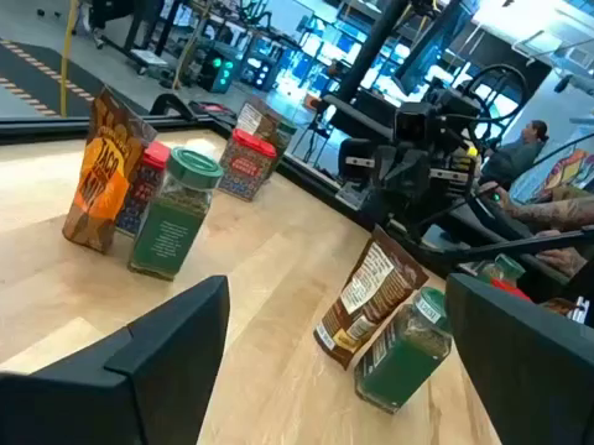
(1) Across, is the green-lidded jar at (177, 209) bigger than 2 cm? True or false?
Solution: true
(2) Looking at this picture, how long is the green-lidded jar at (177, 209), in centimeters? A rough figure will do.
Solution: 11 cm
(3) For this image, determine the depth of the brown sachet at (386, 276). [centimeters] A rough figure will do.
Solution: 34 cm
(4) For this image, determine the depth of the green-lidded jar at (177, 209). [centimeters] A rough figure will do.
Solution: 31 cm
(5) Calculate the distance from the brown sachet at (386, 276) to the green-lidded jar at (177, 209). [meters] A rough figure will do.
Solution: 0.18 m
